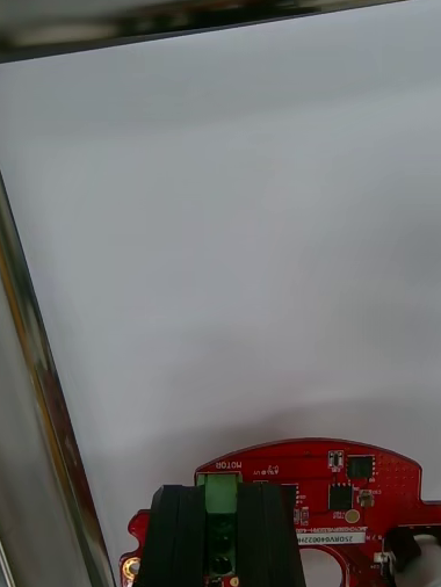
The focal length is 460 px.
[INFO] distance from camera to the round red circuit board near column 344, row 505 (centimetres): 12
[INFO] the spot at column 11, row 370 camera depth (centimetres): 12
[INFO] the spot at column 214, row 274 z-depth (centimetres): 13
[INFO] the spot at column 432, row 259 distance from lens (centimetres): 13
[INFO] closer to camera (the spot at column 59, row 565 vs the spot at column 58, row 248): spot at column 58, row 248
